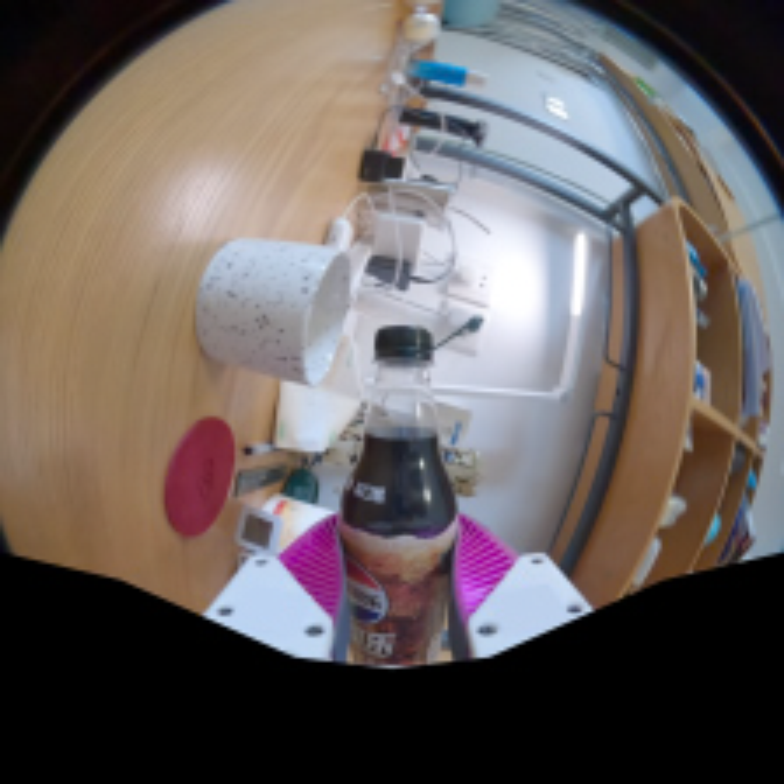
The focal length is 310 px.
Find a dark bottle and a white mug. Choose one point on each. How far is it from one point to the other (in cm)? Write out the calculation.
Dark bottle: pixel (397, 509), depth: about 9.9 cm
White mug: pixel (264, 306), depth: about 13.1 cm
Difference in the image plane: about 10.1 cm
Depth difference = 13.1 - 9.9 = 3.2 cm
Straight-line distance = sqrt(difference in the image plane^2 + depth difference^2) = sqrt(10.1^2 + 3.2^2) = 10.6 cm
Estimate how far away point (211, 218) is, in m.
0.12
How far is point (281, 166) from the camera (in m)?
0.16
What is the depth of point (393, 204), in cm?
39.8
